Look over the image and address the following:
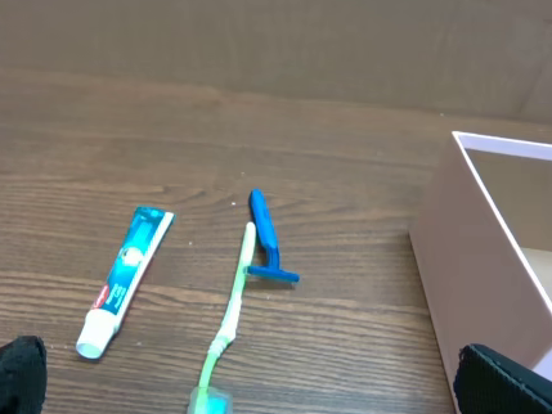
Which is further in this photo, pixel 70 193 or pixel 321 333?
pixel 70 193

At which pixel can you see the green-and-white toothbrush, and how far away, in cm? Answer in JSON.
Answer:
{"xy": [229, 314], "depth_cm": 29.1}

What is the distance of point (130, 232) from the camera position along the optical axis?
325mm

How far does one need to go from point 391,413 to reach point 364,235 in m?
0.161

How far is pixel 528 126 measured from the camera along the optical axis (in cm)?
62.1

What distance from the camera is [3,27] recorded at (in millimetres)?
545

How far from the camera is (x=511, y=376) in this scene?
0.078 meters

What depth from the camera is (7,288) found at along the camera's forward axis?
28.2cm

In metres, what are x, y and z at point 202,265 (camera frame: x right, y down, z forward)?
(-0.058, 0.046, 0.325)

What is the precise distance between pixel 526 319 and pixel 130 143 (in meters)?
0.394

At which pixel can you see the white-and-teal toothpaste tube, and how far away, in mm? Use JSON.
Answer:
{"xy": [128, 277], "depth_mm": 284}

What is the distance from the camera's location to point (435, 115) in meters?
0.617

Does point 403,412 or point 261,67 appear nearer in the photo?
point 403,412

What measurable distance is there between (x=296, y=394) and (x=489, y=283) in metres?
0.131

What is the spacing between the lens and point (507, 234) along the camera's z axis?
9.33 inches

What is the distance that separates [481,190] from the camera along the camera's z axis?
27.2 centimetres

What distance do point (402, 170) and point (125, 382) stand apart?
361mm

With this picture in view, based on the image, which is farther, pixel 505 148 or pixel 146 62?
pixel 146 62

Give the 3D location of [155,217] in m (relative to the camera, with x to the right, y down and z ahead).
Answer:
(-0.101, 0.009, 0.342)

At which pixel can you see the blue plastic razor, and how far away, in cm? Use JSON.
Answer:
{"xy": [265, 237], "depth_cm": 34.3}
